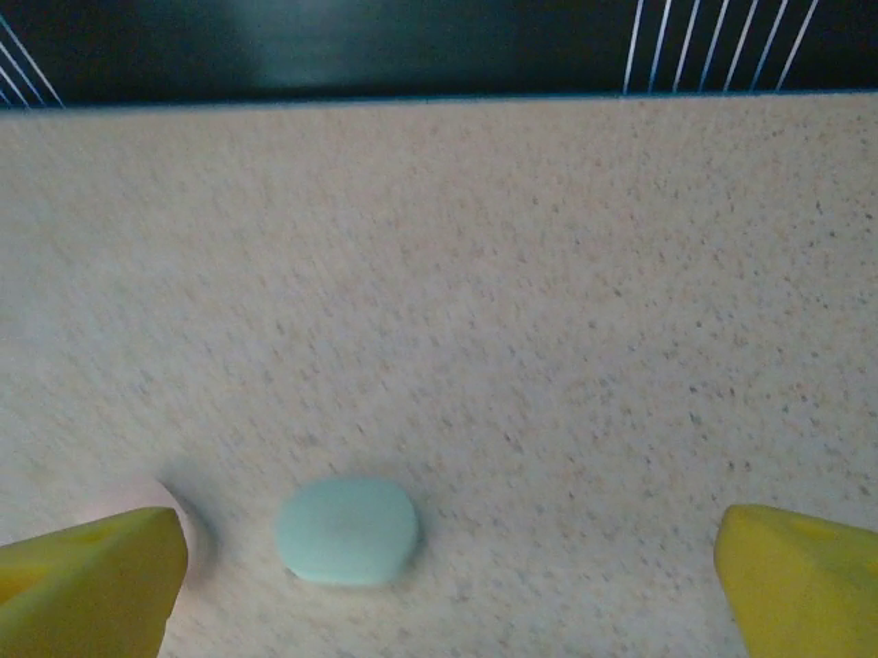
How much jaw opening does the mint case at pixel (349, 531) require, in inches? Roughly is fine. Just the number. 2
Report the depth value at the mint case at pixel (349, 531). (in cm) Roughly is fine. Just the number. 22
